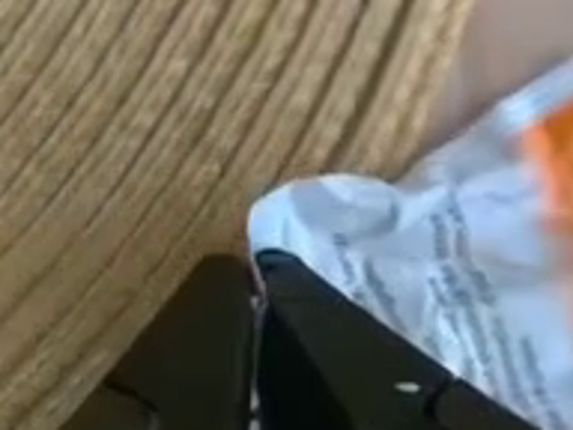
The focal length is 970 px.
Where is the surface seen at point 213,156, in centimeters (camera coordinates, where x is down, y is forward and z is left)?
(-0.8, 12.5, 1.0)

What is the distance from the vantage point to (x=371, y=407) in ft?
0.238

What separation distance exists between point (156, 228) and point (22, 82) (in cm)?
2.5

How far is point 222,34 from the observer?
123mm

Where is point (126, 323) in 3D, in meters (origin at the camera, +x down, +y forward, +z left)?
(0.014, 0.123, 0.020)

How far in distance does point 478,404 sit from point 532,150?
70 millimetres

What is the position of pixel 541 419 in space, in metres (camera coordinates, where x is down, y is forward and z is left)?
(0.027, 0.137, -0.034)

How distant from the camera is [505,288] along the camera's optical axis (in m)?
0.136

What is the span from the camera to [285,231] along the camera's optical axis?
126 millimetres

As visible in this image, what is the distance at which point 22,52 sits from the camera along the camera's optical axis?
0.116 metres

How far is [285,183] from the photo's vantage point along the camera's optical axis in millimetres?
127

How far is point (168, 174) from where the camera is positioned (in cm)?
12.3

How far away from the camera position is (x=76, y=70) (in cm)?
11.9

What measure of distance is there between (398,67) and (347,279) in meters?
0.029

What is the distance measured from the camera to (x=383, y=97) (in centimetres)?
13.0

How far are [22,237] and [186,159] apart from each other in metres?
0.023

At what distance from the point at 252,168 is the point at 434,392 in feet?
0.185

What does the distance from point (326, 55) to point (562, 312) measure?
0.048 m
